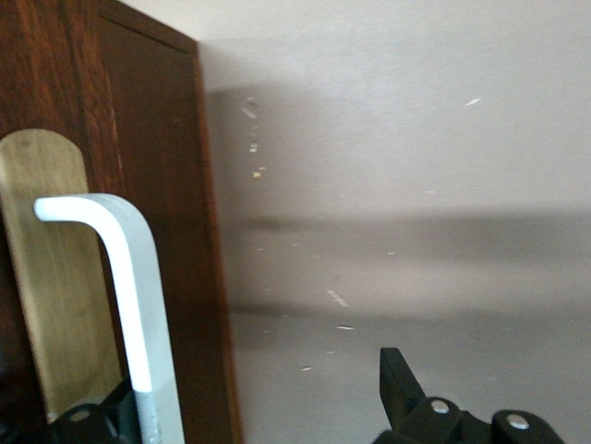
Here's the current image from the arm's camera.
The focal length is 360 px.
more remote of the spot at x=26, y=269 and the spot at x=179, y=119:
The spot at x=179, y=119
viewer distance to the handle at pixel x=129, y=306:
104 mm
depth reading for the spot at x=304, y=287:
260 mm
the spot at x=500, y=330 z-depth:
225 mm
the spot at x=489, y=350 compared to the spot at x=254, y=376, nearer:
The spot at x=489, y=350
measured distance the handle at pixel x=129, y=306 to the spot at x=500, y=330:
218 mm
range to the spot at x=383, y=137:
221 mm
